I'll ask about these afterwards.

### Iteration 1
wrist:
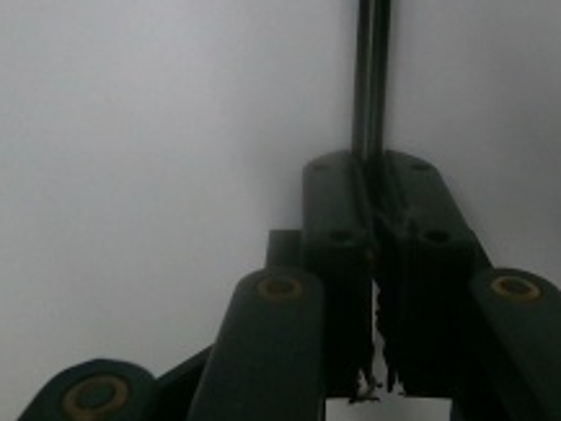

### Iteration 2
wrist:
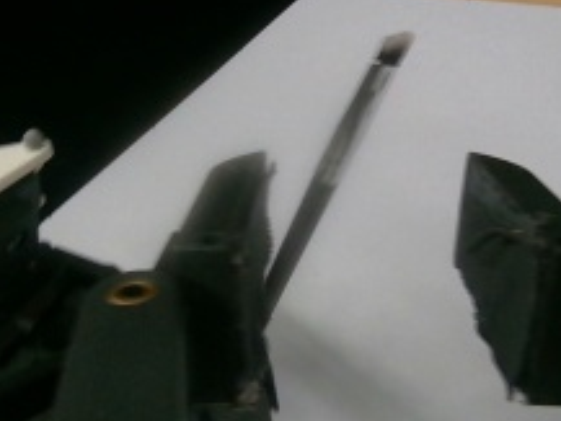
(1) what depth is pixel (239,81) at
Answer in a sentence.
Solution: I'd say 54.4cm.
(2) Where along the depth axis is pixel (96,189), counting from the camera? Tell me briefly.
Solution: Estimated at 52.1cm.
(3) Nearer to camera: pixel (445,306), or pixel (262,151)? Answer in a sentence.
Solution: I'd say pixel (445,306).
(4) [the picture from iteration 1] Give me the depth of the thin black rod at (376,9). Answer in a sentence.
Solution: It's about 10.0cm away.
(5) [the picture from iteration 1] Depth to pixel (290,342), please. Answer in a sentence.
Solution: Its depth is about 6.2cm.
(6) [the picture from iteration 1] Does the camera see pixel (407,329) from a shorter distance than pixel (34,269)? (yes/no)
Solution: yes
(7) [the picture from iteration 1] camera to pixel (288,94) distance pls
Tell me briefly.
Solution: About 10.6cm from the camera.
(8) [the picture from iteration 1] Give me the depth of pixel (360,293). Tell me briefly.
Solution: Roughly 7.6cm from the viewpoint.
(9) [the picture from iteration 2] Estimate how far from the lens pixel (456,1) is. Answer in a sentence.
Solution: That's 48.3cm.
